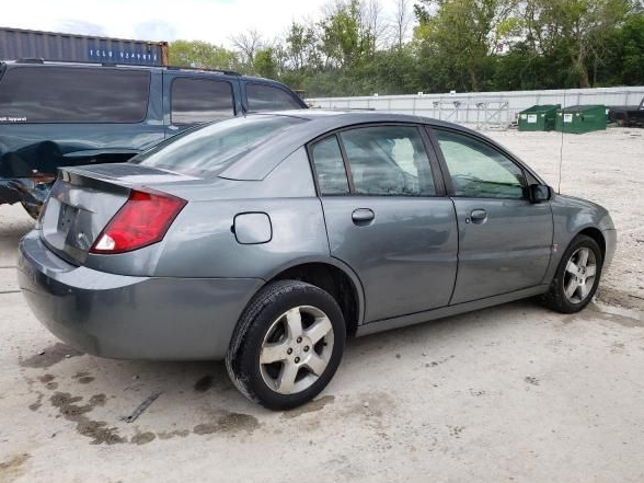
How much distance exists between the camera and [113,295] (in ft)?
8.64

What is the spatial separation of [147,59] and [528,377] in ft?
47.1

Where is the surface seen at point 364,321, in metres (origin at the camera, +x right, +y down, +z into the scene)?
(0.24, 0.46, 3.43)

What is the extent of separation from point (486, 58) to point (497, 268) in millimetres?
54785

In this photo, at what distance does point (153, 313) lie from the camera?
2.68 meters

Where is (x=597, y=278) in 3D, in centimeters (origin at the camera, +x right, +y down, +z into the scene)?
(224, 30, 482)

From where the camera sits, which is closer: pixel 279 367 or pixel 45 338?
pixel 279 367

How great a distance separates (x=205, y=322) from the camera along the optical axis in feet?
9.14

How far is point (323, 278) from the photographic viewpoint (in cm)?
334

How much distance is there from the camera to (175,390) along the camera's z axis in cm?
331

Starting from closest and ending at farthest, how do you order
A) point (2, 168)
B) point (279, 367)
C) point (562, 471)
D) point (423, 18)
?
point (562, 471), point (279, 367), point (2, 168), point (423, 18)

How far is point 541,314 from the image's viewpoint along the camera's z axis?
4655 millimetres

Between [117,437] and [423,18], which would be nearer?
[117,437]

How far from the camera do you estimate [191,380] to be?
135 inches

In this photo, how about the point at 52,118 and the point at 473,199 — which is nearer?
the point at 473,199

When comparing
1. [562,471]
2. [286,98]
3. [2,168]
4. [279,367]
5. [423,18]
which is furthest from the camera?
[423,18]

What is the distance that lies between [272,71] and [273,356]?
70.2 m

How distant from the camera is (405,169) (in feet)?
12.1

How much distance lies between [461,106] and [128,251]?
3299 cm

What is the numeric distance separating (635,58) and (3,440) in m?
48.3

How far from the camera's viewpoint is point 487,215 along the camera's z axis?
3923 mm

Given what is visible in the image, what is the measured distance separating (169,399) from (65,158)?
3566 millimetres

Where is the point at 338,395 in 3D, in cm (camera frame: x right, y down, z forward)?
(9, 86, 330)
